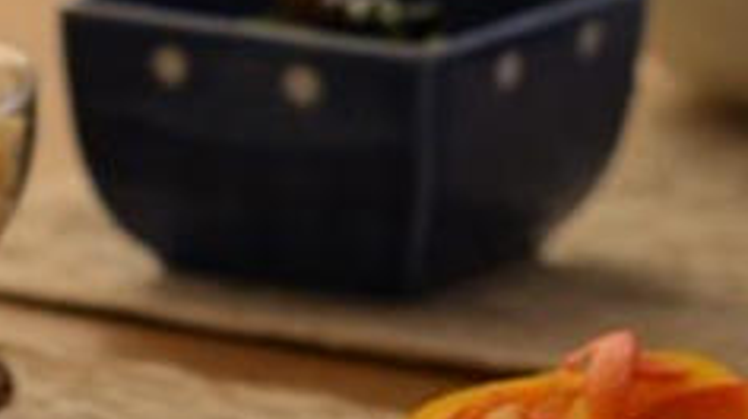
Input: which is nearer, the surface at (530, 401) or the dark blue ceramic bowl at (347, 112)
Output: surface at (530, 401)
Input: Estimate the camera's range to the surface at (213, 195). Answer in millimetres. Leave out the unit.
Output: 1582
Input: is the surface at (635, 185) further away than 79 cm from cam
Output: yep
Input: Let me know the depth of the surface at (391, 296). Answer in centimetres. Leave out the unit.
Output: 157.5
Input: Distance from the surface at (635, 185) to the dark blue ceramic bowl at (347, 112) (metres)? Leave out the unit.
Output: 0.148
